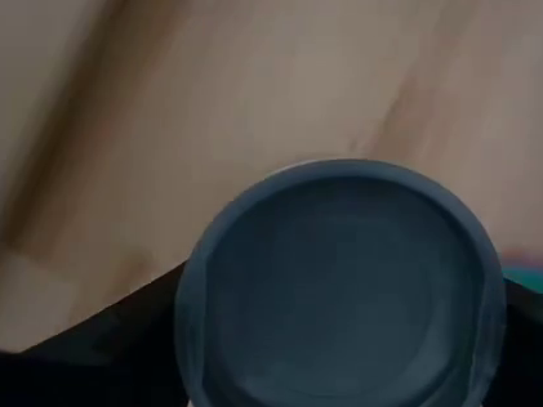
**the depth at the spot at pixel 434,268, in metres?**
Depth: 0.079 m.

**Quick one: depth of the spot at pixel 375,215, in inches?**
Maybe 3.1 in.

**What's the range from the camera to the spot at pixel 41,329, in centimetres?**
That's 19.3 cm.

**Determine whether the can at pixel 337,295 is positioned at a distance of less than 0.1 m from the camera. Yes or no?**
yes

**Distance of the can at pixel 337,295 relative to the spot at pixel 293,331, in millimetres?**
roughly 11 mm

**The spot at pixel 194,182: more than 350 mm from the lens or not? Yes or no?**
no

